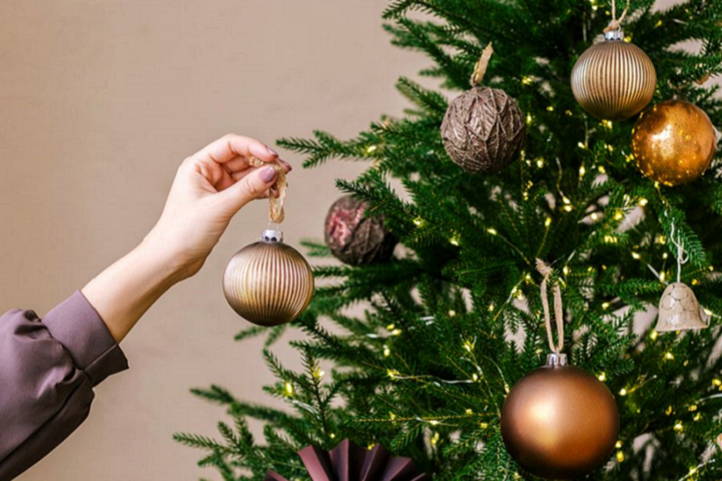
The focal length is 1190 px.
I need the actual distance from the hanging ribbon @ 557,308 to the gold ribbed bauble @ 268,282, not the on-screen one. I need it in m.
Somewhere around 0.254 meters.
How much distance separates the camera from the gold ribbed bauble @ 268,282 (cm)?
That's 105.5 centimeters.
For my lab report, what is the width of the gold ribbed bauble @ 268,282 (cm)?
Around 7.8 centimeters, I'd say.
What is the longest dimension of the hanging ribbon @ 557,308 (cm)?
I make the hanging ribbon @ 557,308 about 8.2 centimeters.
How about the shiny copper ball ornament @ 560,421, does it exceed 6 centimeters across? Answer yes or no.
yes
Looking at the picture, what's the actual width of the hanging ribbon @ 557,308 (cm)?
1.5 centimeters wide.
